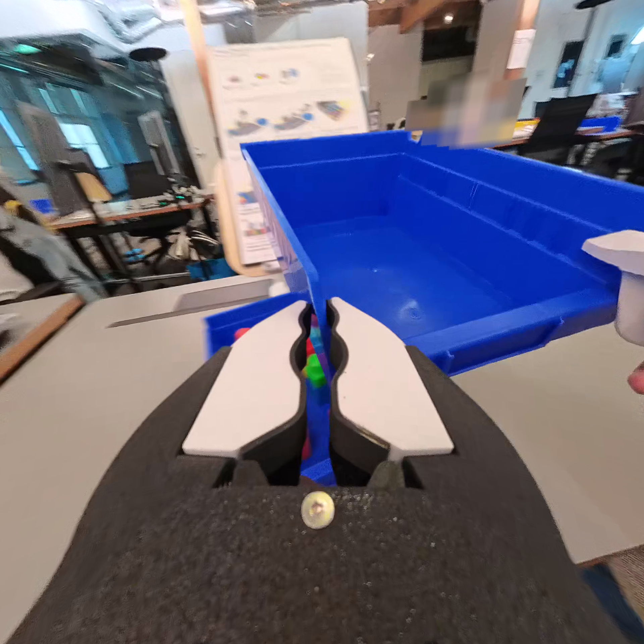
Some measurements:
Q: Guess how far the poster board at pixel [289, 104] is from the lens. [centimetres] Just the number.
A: 52.4
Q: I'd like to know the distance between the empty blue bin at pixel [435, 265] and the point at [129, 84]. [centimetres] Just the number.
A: 710.1
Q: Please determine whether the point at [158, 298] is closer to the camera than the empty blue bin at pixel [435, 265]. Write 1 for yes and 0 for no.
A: 0
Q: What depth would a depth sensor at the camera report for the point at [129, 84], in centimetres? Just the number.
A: 481.4
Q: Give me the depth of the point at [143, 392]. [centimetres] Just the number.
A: 46.4
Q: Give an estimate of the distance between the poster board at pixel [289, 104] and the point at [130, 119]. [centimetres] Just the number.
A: 655.9
